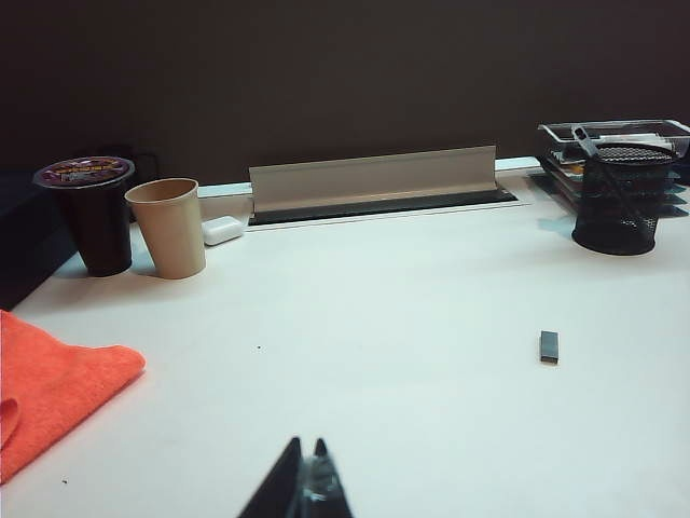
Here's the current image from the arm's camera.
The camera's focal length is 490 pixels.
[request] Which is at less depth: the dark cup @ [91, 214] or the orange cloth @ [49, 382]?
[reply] The orange cloth.
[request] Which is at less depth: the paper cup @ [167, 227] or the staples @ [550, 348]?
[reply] The staples.
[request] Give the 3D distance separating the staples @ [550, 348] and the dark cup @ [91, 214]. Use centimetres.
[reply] Around 45.5 cm.
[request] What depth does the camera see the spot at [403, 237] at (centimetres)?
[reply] I'd say 59.3 cm.
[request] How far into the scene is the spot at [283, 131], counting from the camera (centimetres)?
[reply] Its depth is about 72.6 cm.
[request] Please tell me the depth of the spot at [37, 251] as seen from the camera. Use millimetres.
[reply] It's roughly 544 mm from the lens.
